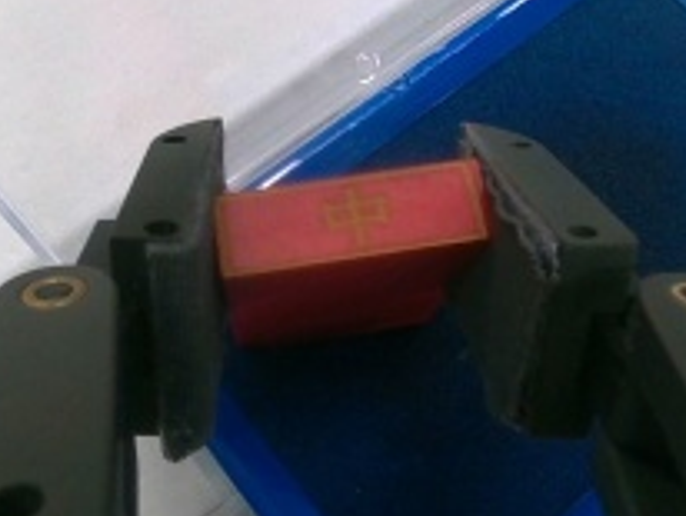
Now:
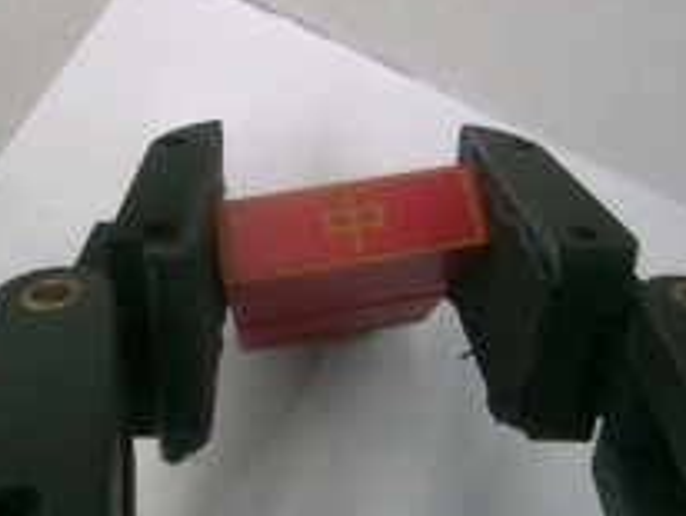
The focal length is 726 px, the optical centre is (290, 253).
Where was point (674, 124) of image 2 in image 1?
out of view
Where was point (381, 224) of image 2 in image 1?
moved
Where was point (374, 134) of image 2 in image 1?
out of view
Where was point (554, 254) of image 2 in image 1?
on the gripper
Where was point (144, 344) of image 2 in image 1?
on the gripper
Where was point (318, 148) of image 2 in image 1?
out of view
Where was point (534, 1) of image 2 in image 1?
out of view
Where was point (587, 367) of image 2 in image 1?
on the gripper
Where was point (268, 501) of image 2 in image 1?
out of view
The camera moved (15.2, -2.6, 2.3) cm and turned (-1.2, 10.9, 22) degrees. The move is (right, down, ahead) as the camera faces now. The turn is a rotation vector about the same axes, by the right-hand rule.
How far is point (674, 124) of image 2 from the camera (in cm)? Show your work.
In image 1: out of view, so can't triangulate
Depth by eye ≈ 15.2 cm
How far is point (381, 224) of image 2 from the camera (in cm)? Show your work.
In image 1: it moved, so can't triangulate
Depth by eye ≈ 7.9 cm
